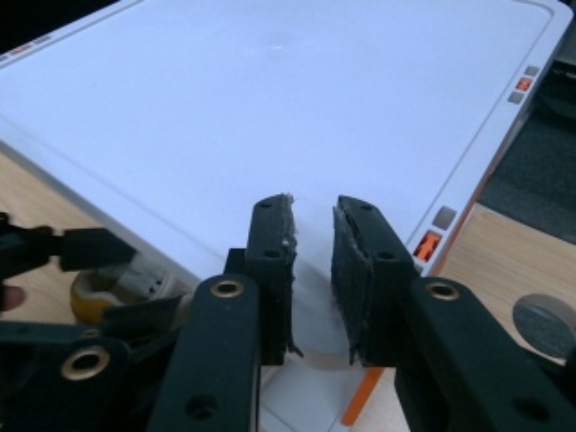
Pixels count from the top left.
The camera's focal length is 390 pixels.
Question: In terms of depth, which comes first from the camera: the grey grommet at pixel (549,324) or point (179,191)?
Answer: point (179,191)

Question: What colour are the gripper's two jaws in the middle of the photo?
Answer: The gripper's jaws are black.

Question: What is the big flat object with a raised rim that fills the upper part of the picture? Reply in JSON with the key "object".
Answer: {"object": "white tray"}

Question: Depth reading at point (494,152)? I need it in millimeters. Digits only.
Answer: 146

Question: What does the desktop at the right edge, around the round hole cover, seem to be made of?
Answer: Wood or wood-effect laminate

